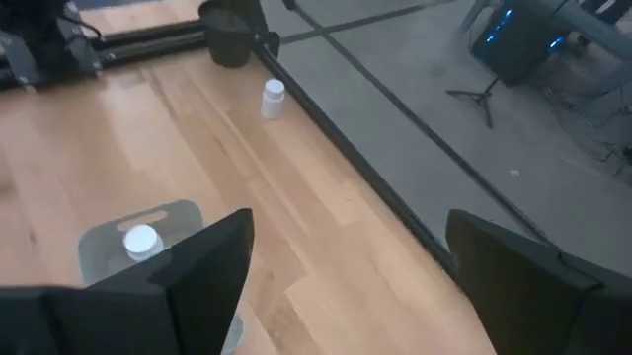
please estimate depth for the point at (421, 25)
[cm] Leave out the unit.
275.7
please estimate depth for the point at (293, 179)
[cm] Leave out the unit.
56.9
please estimate depth for the point at (64, 241)
[cm] Leave out the unit.
43.2
please estimate depth for the point at (247, 238)
[cm] Leave out the unit.
10.3
please estimate depth for the point at (519, 91)
[cm] Leave out the unit.
251.4
